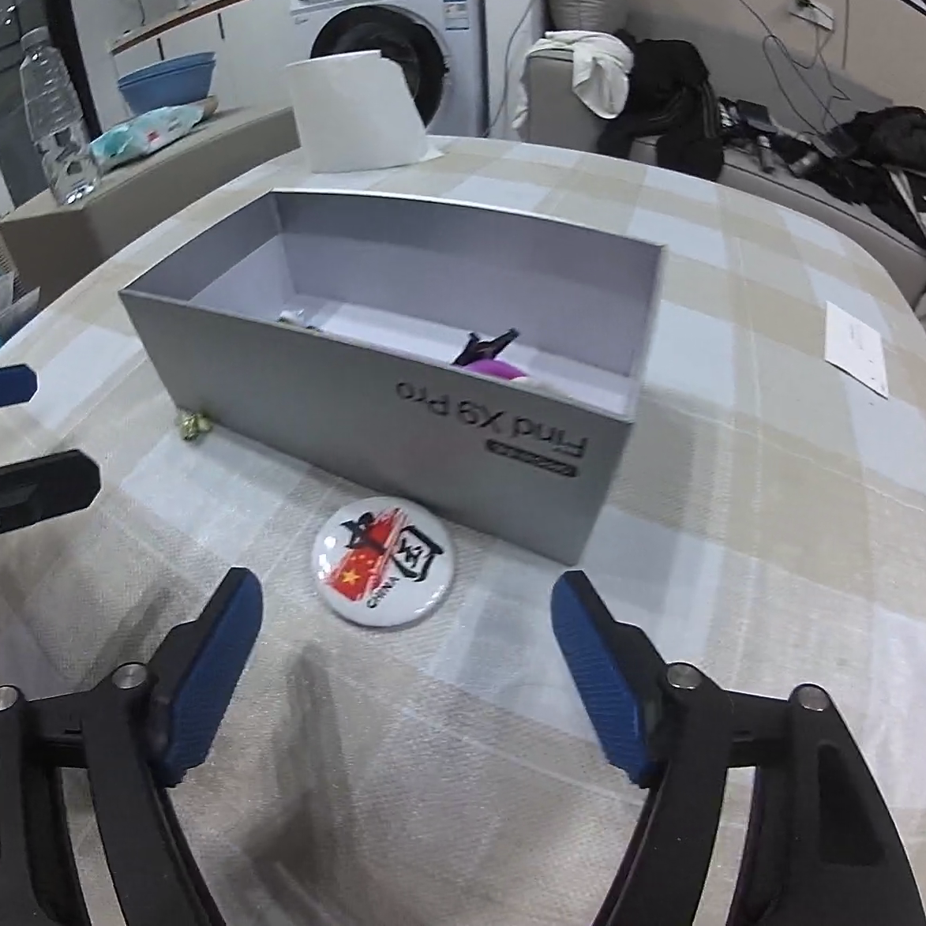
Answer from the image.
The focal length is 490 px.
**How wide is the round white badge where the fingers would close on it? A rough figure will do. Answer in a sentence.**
The round white badge measures 4 centimeters across.

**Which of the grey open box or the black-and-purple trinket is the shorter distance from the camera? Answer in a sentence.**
For the grey open box versus the black-and-purple trinket, closer to the camera is the grey open box.

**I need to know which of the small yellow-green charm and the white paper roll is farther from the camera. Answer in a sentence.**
Measured from the camera, the farther of the small yellow-green charm and the white paper roll is the white paper roll.

